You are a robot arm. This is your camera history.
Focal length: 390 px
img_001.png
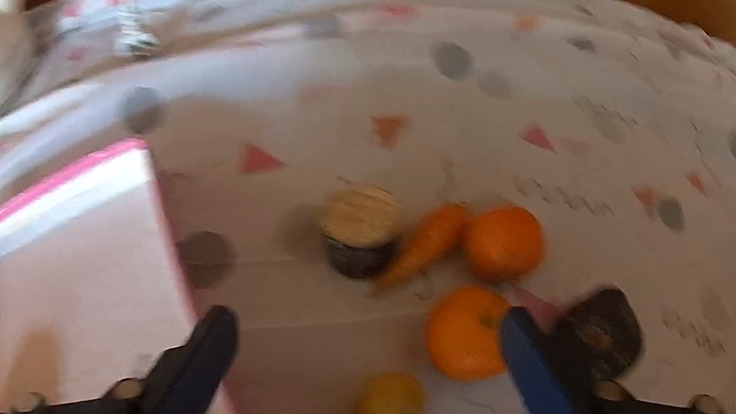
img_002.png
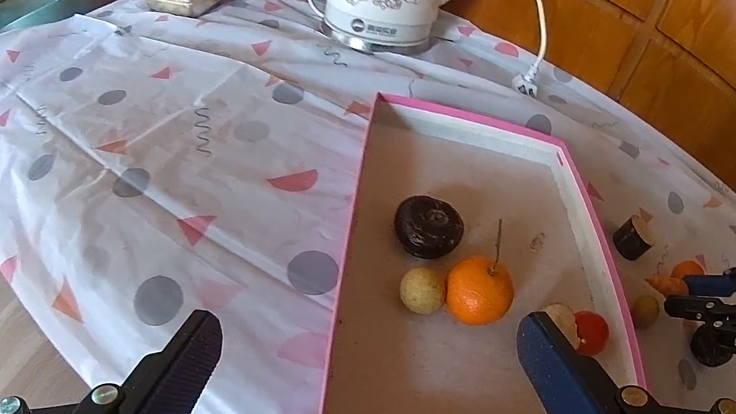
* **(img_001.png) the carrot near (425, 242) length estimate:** 6 centimeters
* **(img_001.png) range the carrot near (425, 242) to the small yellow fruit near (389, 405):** 8 centimeters
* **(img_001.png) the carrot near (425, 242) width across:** 2 centimeters
